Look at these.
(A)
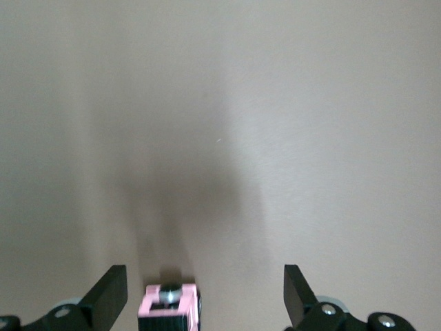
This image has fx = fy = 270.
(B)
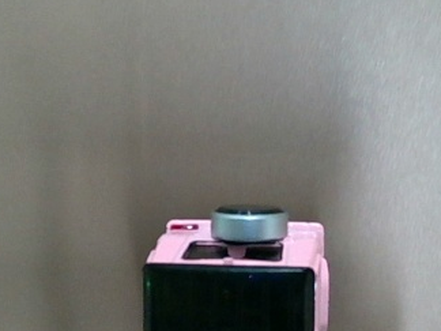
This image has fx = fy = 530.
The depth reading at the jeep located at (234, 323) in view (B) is 4.7 in.
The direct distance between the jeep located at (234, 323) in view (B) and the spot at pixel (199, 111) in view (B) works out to 3.1 in.
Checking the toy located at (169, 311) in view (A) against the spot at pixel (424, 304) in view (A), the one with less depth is the toy located at (169, 311) in view (A).
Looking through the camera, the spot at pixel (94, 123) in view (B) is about 7.2 in away.
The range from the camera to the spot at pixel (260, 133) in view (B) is 6.8 in.
